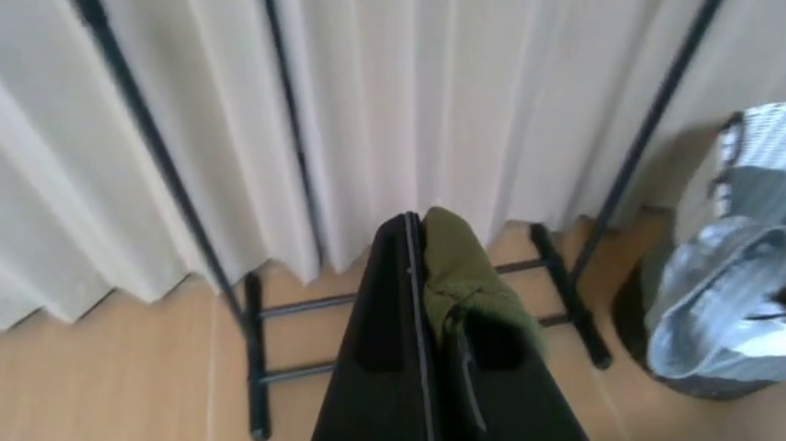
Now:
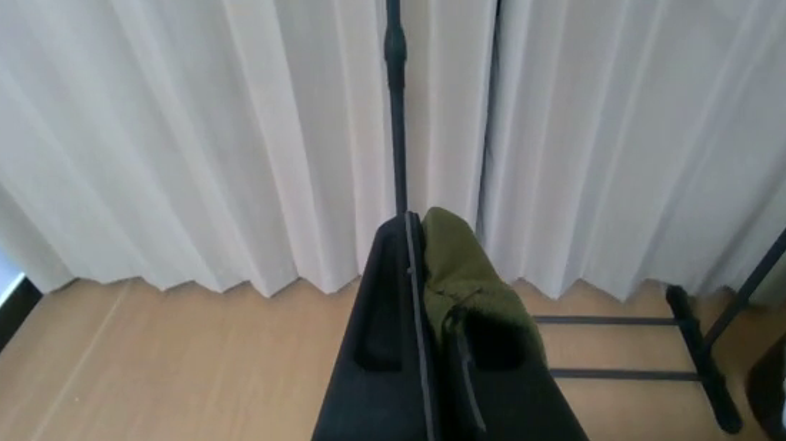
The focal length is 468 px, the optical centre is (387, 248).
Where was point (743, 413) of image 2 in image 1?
[612, 345]
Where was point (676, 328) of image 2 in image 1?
[543, 269]
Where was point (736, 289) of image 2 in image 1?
[593, 215]
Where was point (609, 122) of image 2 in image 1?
[431, 45]
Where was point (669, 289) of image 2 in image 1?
[531, 228]
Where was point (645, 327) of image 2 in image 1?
[512, 273]
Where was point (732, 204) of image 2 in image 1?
[577, 129]
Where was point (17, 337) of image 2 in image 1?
out of view
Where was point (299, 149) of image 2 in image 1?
[24, 124]
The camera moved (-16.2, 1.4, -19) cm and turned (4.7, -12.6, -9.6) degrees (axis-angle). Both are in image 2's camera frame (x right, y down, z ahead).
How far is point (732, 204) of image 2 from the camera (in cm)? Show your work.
Match in image 1: (577, 129)
Lens distortion: small
With the camera's turn undone = (577, 129) rotated by (-4.7, 12.6, 9.6) degrees = (723, 203)
Shift in x = 723 − 732 = -9 px, too small to triangulate
Depth by eye ≈ 108.2 cm
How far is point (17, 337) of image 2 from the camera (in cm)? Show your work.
Match in image 1: out of view, so can't triangulate
Depth by eye ≈ 143.5 cm
